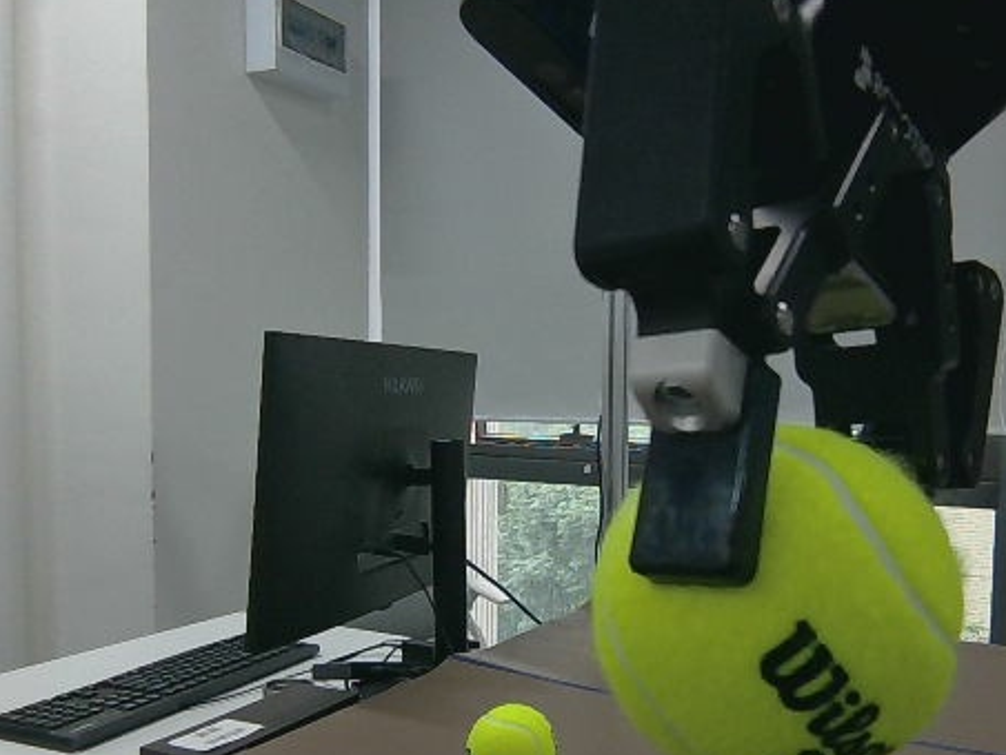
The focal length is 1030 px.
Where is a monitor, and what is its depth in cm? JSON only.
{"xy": [367, 420], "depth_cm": 114.8}
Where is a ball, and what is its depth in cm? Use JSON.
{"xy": [825, 698], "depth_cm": 22.5}
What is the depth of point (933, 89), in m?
0.245
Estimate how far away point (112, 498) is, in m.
2.256
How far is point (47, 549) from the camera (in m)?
2.336
